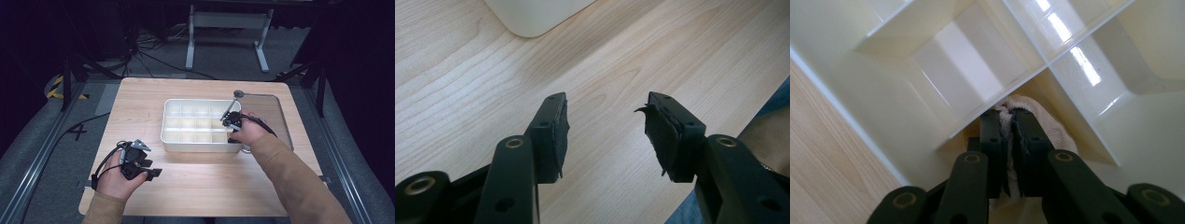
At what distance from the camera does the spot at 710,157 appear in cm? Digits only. 7.0
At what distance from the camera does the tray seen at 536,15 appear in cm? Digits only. 16.2
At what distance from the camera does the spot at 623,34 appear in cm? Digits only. 21.8
